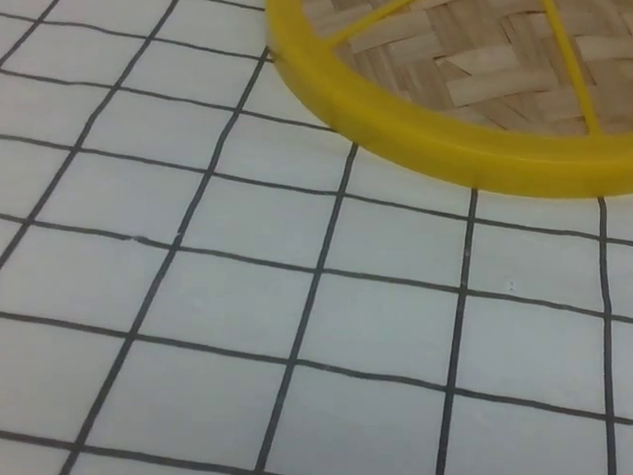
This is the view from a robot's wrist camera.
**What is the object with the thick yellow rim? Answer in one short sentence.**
It is a round, tray-like item with a woven, straw-coloured centre.

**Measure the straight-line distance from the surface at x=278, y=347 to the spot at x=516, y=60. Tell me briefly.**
It's about 153 millimeters.

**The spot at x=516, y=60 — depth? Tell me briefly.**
Close to 335 millimeters.

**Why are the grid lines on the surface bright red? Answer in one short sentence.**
The grid lines are not red; they are dark grey or black.

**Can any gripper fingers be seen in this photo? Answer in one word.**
No

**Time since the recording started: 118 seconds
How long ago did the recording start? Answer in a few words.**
118 seconds ago

